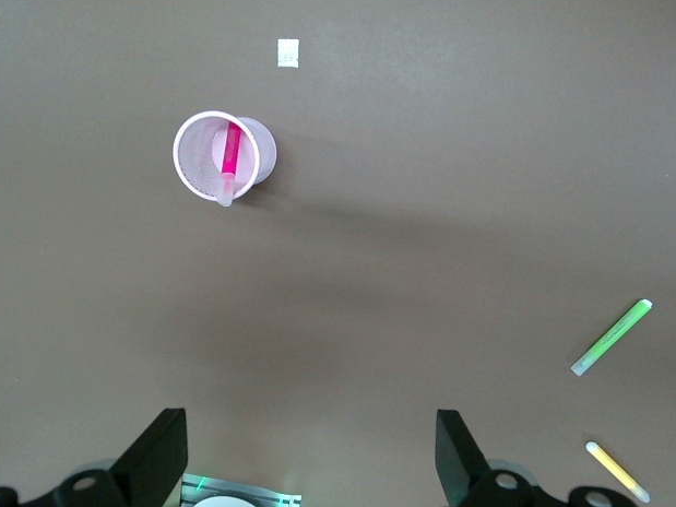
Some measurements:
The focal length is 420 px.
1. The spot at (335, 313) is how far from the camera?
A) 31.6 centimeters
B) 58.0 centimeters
B)
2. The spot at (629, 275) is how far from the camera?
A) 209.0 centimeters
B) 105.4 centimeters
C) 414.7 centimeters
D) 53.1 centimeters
D)
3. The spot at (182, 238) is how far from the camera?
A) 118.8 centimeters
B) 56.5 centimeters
B)
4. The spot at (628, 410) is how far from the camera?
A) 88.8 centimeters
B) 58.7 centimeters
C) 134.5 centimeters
B)
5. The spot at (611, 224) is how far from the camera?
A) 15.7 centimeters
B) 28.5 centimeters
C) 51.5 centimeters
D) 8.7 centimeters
C)
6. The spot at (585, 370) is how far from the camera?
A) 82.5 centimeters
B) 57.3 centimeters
B)
